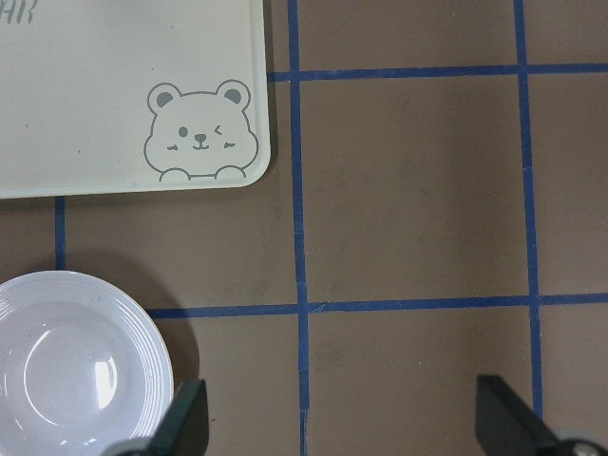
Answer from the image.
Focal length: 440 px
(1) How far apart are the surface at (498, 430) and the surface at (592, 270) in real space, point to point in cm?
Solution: 40.5 cm
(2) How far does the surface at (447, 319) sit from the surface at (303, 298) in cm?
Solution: 15.0 cm
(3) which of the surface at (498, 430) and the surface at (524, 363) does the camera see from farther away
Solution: the surface at (524, 363)
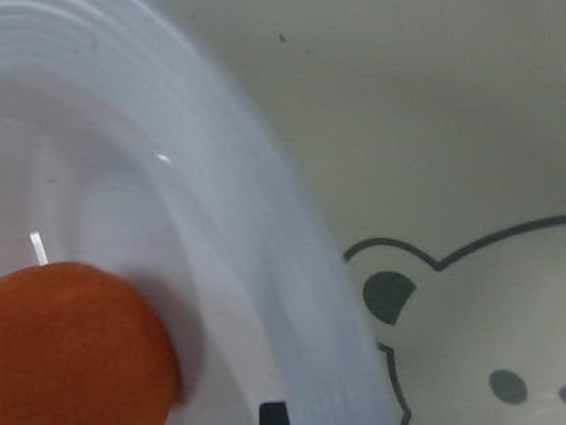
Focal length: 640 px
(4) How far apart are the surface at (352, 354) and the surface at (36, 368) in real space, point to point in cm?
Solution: 8.9 cm
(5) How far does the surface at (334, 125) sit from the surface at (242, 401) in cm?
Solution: 9.2 cm
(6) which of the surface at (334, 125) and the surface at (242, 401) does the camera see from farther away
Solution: the surface at (242, 401)
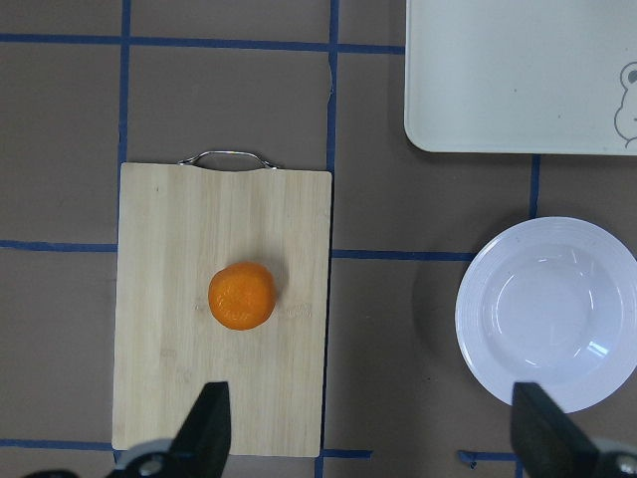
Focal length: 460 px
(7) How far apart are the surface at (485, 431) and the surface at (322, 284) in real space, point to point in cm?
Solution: 26.4 cm
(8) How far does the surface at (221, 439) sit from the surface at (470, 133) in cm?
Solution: 48.4 cm
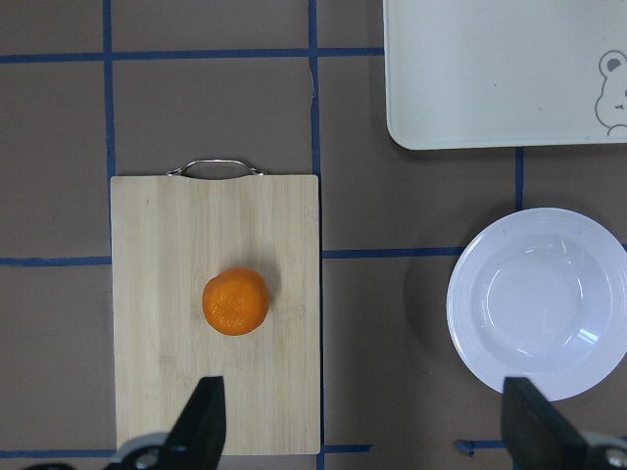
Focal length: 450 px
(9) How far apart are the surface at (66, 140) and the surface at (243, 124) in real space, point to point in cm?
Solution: 21.0 cm
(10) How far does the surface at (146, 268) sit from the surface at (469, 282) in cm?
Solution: 37.7 cm
